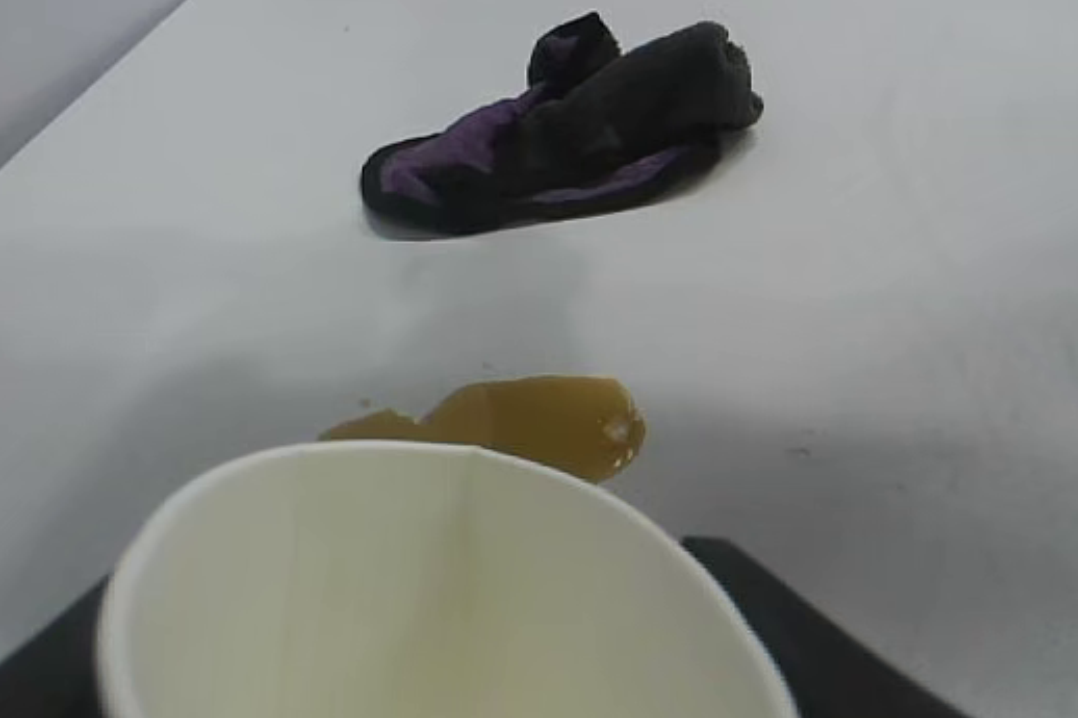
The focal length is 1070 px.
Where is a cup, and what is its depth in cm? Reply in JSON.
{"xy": [400, 667], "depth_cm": 12.4}
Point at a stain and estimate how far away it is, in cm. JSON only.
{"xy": [581, 427], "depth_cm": 28.8}
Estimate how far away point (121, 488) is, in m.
0.292
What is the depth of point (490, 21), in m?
0.528
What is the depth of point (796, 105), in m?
0.425
